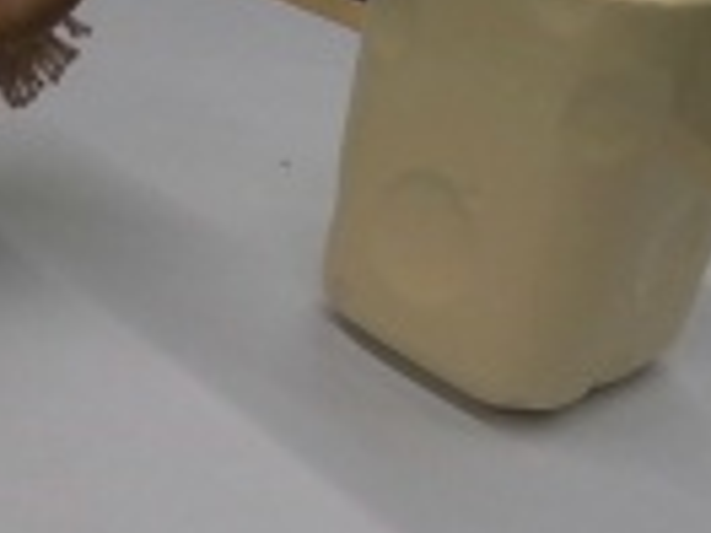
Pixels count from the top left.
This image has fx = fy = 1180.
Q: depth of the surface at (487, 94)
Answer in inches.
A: The surface at (487, 94) appears at a camera distance of 10.9 inches.
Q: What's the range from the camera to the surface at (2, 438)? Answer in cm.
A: The camera sees the surface at (2, 438) at a depth of 26.6 centimeters.
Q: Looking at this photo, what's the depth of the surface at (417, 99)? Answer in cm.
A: The surface at (417, 99) sits 29.0 centimeters from the camera.
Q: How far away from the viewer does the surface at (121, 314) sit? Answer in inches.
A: In this image, the depth of the surface at (121, 314) is roughly 12.7 inches.
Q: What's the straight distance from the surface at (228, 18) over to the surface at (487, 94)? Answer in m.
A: The segment joining the surface at (228, 18) and the surface at (487, 94) has a length of 0.335 meters.
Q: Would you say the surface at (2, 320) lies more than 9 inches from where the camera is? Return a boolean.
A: true
